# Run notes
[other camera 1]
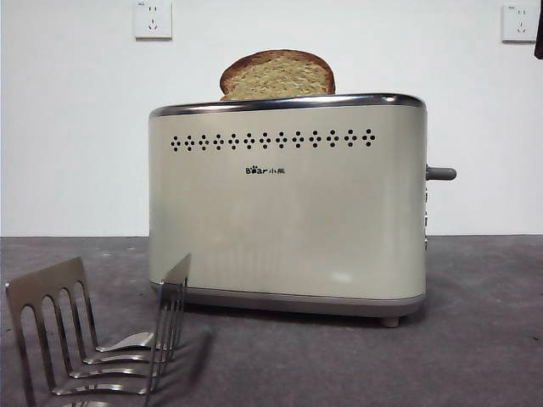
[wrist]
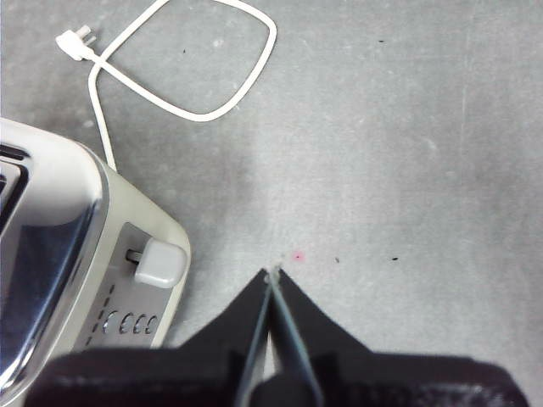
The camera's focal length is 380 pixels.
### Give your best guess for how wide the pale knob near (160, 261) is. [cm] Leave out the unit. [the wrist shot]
2.6

